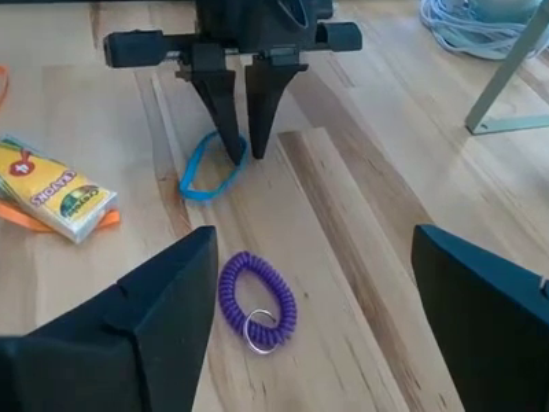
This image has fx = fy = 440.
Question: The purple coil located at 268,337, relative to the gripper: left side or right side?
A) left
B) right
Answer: A

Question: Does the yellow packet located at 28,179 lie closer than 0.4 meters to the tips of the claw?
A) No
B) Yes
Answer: B

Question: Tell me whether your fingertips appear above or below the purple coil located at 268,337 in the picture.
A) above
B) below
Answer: A

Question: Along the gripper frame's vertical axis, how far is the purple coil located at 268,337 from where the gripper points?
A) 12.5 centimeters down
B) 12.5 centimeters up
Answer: A

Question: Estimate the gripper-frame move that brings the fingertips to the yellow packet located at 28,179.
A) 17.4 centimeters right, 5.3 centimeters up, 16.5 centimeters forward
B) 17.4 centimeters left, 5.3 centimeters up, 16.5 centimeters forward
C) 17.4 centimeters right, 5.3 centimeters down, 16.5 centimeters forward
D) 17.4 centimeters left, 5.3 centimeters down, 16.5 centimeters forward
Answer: D

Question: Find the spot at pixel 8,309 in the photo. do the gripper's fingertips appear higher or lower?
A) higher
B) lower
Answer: A

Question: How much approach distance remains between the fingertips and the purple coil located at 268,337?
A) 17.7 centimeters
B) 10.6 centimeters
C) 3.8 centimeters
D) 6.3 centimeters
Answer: B

